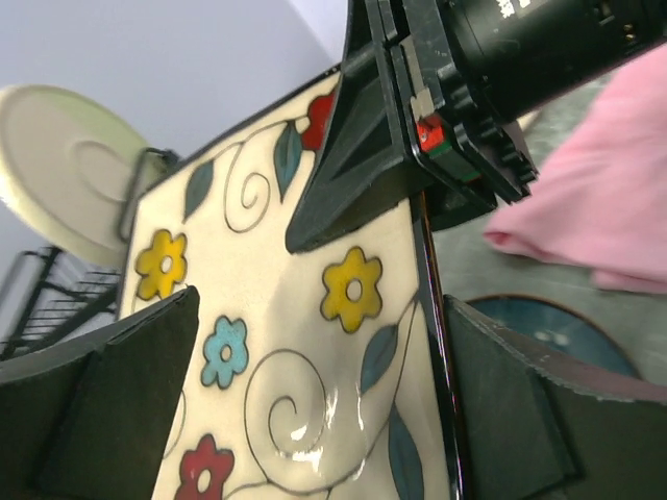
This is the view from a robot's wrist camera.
(1) Say the depth of the surface at (48,118).
Solution: about 37.6cm
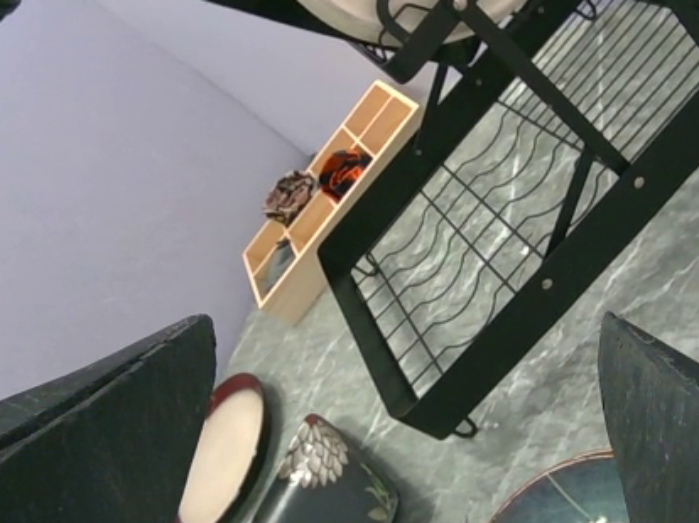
(2) Say the depth of the surface at (10,262).
Solution: about 85.9cm
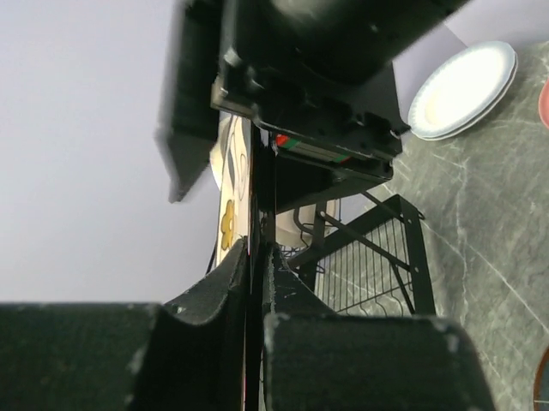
(3) Say the depth of the surface at (545,158).
Solution: about 47.4cm
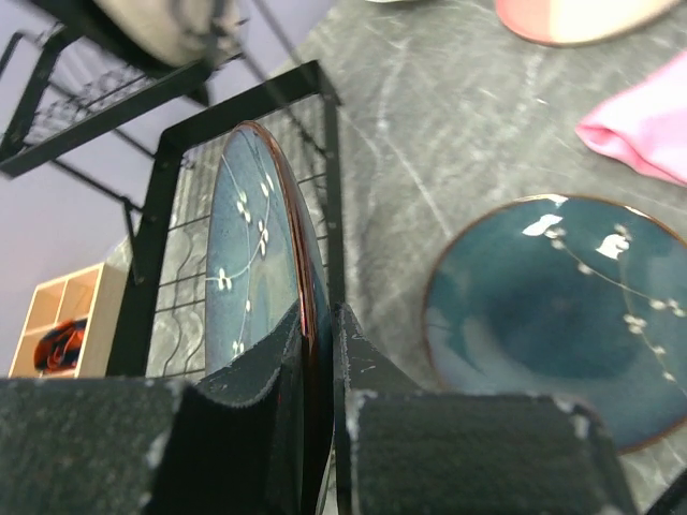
(4) Say the depth of the surface at (383,117).
Solution: about 54.3cm
